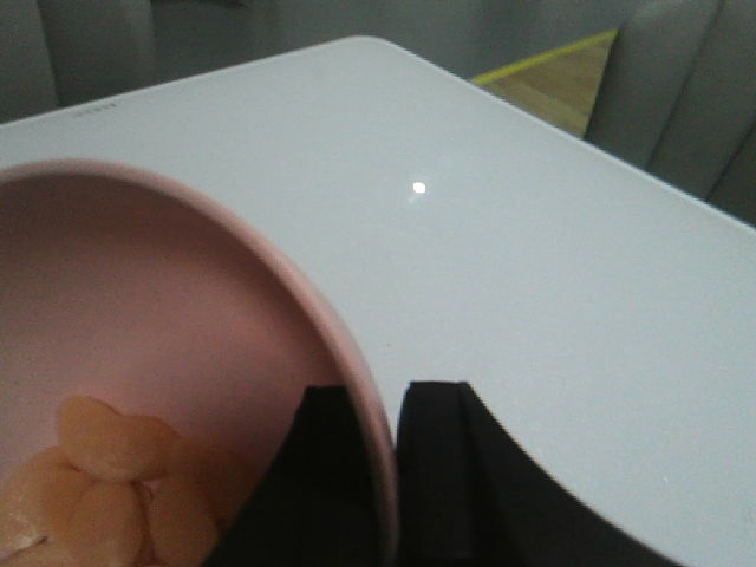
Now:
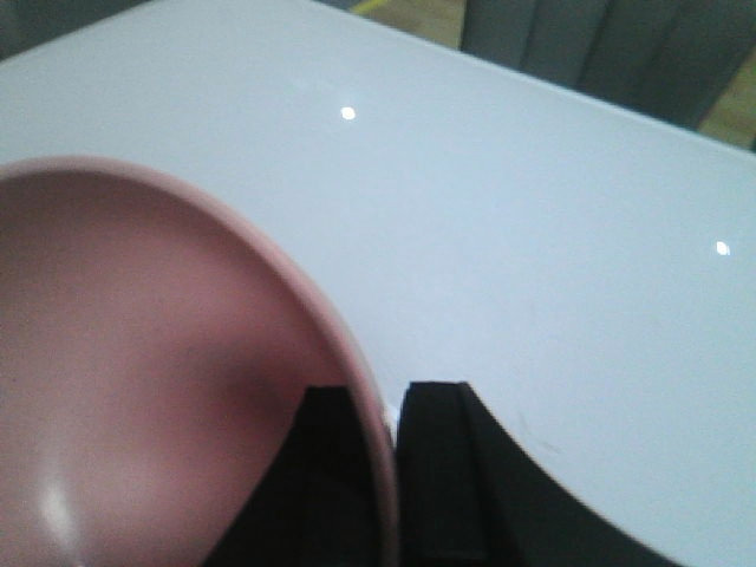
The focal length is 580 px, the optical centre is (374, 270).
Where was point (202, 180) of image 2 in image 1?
[344, 258]
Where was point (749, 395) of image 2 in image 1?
out of view
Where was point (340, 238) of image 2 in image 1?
[499, 358]
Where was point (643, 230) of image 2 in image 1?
out of view
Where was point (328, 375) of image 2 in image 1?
moved
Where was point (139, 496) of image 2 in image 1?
out of view
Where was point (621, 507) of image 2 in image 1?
out of view
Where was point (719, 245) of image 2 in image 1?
out of view
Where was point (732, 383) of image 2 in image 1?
out of view
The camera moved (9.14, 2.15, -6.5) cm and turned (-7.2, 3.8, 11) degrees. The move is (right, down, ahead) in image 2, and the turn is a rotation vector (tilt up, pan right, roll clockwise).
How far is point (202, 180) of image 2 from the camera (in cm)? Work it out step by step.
In image 1: (344, 258)
Lens distortion: small
Without the rotation = (344, 258) rotated by (7.2, -3.8, -11) degrees = (296, 194)
Parallax in x = 296 - 202 = 94 px
Pixels from centre = 296 - 374 = -78 px
Depth = (focal length * move right - pixels from centre * move ahead) / parallax = (580 * 9.14 - (-78) * (-6.5)) / 94 = (5301.2 - 507) / 94 = 4794.2 / 94 = 51.0 cm
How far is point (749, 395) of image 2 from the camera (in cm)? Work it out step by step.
In image 1: out of view, so can't triangulate
Depth ≈ 38.7 cm
